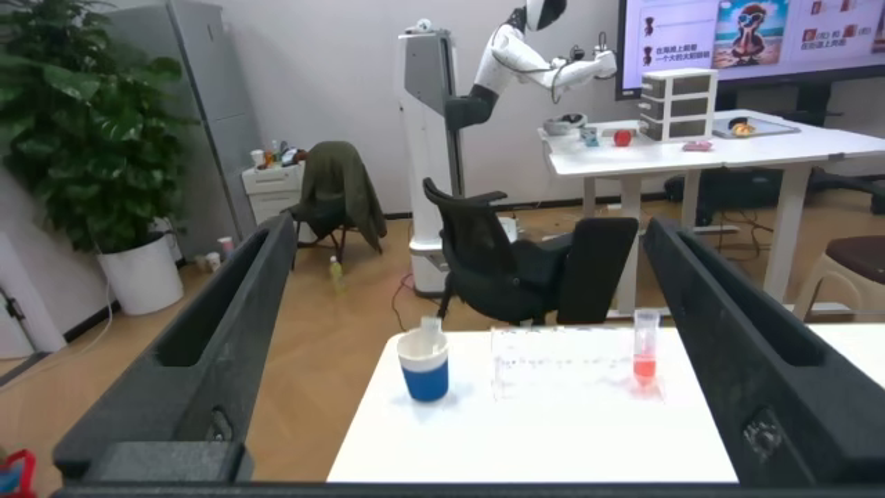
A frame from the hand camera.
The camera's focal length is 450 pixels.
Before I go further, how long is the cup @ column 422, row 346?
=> Around 10.2 centimetres, longest side.
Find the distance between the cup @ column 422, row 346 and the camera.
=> Close to 65.9 centimetres.
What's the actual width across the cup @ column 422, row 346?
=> About 6.3 centimetres.
